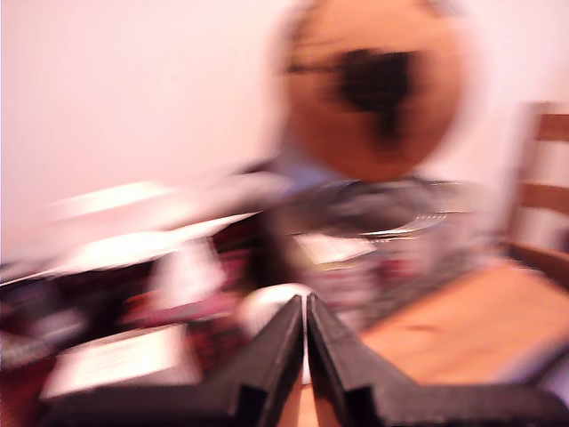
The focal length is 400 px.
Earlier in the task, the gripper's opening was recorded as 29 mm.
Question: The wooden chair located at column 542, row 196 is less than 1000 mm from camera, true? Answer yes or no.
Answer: yes

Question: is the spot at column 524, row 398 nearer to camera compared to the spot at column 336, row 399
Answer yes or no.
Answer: yes

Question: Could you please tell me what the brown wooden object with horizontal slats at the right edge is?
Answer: It appears to be the back of a wooden chair.

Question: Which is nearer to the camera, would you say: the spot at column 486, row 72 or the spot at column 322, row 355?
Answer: spot at column 322, row 355

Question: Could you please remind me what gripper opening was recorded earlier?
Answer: 29 mm

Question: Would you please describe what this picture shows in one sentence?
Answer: A blurry view past two dark gripper fingers shows a cluttered wooden surface, with a pale wall behind it.

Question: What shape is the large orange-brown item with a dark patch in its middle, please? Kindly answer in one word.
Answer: Round

